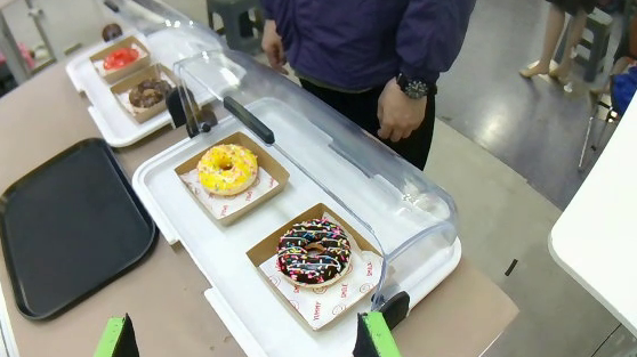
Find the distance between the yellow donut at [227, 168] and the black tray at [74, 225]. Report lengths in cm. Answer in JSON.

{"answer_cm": 28.0}

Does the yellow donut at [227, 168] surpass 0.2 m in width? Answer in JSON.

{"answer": false}

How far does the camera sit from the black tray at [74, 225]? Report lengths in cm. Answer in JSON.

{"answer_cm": 64.4}

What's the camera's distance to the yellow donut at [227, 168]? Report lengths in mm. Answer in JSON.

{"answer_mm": 642}

